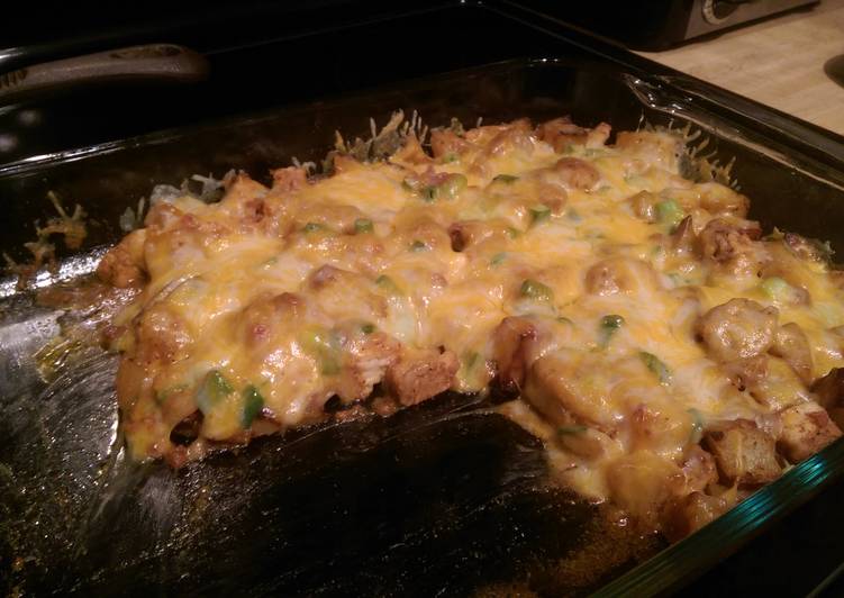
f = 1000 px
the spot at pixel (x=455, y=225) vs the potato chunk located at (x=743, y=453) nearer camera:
potato chunk located at (x=743, y=453)
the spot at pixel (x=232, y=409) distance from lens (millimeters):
303
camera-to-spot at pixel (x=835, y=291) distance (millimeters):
348
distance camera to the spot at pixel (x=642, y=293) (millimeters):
335
